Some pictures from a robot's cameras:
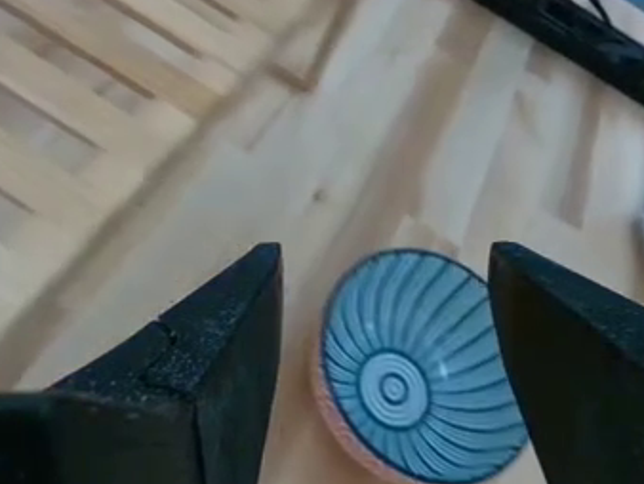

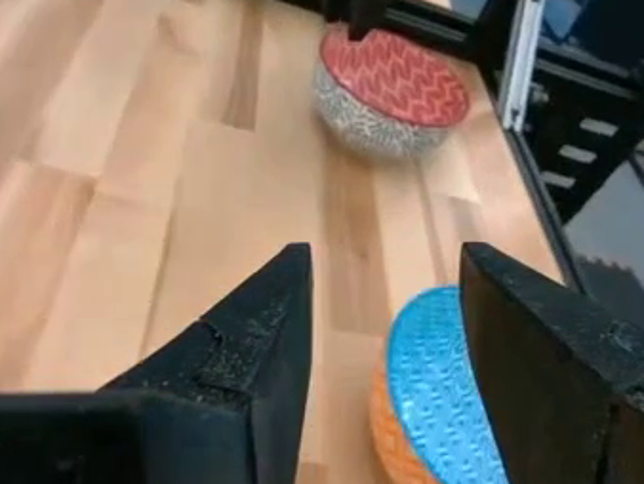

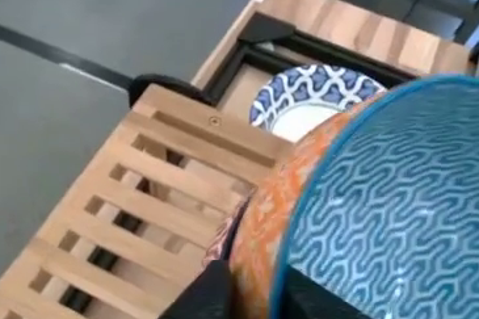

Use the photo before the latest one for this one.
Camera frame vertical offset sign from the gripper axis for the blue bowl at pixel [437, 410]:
down
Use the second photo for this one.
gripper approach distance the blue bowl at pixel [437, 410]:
10.4cm
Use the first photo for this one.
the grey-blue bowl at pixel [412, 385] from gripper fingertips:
26.1cm
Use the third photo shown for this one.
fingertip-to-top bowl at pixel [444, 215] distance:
8.0cm
